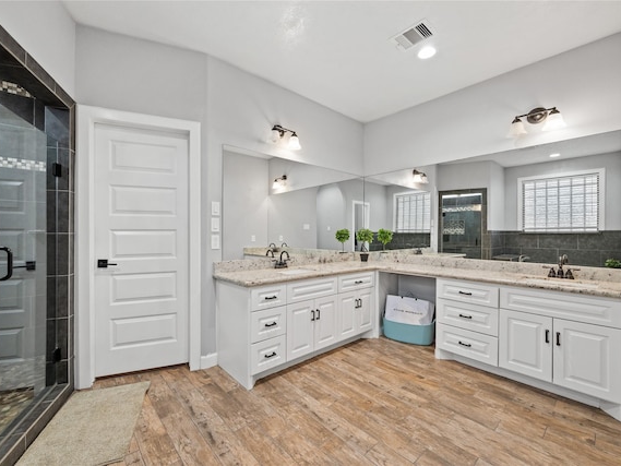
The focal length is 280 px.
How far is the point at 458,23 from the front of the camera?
2.30 m

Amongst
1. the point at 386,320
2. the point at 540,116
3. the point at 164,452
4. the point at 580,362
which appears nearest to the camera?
the point at 164,452

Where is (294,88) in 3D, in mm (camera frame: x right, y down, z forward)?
(-200, -1689, 3289)

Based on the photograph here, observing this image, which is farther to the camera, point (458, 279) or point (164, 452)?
point (458, 279)

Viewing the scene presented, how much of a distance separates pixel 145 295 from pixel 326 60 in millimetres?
2786

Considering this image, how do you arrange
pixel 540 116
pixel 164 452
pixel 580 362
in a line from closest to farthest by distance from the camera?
pixel 164 452
pixel 580 362
pixel 540 116

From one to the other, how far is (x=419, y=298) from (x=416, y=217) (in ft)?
3.37

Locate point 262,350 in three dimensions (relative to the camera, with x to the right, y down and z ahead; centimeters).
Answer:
(-40, 97, 231)

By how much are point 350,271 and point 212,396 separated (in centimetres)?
173

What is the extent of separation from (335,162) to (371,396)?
282cm

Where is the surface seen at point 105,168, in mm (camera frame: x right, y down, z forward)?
(-1726, -541, 2287)

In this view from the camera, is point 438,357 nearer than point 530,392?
No

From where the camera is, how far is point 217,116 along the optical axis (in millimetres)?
2665

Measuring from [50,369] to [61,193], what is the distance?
1304 millimetres

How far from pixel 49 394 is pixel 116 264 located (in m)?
0.98

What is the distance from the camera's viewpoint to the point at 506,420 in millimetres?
1942

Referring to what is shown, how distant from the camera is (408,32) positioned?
2.39 meters

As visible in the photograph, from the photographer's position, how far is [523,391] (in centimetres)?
232

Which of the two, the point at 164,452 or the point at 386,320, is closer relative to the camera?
the point at 164,452

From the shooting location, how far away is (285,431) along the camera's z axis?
177cm

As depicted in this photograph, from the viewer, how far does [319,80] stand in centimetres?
312

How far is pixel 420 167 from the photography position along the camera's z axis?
367 cm

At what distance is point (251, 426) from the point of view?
1806 mm
